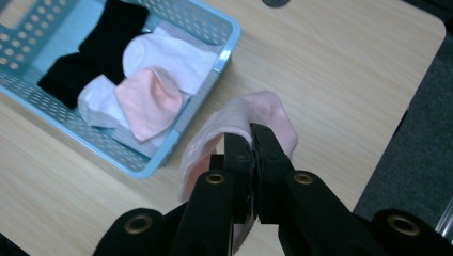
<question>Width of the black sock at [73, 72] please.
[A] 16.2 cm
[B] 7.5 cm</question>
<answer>B</answer>
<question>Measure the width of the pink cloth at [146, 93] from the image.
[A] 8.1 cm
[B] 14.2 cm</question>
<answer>A</answer>
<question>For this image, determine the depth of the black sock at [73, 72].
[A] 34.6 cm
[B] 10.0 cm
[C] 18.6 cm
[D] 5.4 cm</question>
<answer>A</answer>
